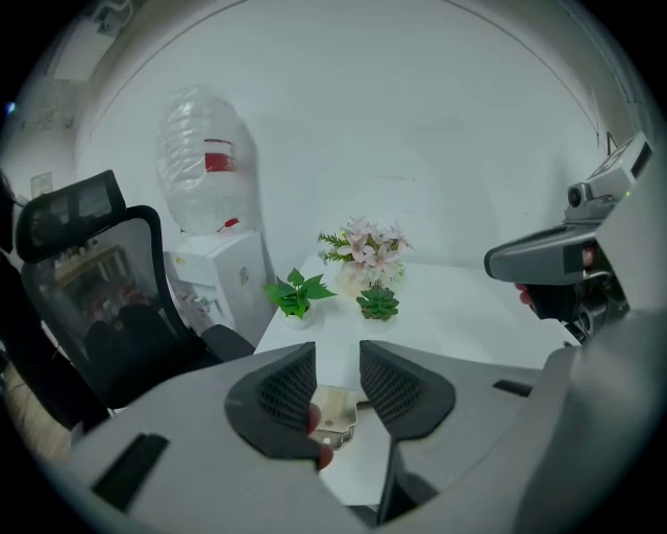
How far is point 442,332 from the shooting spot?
0.278m

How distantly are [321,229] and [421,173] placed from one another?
1.441 feet

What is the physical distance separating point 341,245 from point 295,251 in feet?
1.214

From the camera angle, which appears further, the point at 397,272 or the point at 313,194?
the point at 313,194

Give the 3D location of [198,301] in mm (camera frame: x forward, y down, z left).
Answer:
(409, 118, 442)

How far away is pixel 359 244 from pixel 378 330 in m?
0.173

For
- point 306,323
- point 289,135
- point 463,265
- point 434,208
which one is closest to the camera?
point 306,323

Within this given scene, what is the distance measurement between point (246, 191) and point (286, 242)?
260 mm

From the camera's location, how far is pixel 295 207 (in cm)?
57.6

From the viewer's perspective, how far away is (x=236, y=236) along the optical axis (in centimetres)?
50.6

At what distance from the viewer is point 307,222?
0.599m

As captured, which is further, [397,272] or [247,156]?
[247,156]

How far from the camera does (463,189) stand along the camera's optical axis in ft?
1.621

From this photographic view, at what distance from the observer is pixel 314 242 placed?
2.072 ft

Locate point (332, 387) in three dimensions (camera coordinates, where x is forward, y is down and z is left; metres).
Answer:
(0.187, 0.170, 0.003)

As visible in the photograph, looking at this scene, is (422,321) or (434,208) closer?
(422,321)

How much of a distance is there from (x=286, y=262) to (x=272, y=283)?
14.0 cm

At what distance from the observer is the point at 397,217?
1.860 ft

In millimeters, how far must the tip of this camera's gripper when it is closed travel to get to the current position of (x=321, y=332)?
188

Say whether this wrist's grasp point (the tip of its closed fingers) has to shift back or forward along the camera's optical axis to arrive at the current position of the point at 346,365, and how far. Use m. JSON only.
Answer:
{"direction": "forward", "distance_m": 0.112}

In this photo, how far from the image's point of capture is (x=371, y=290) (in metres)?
0.269

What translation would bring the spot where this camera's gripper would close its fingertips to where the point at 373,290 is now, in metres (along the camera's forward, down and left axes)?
(0.158, -0.010, -0.059)

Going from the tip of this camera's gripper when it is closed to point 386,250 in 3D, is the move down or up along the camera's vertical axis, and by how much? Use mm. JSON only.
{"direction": "up", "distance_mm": 82}

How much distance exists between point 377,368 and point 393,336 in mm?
223

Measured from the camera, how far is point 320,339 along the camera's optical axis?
0.265 m

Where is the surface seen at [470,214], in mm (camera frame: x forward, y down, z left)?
(531, -218, -576)

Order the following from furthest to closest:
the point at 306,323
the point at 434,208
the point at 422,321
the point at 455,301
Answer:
the point at 434,208
the point at 455,301
the point at 422,321
the point at 306,323
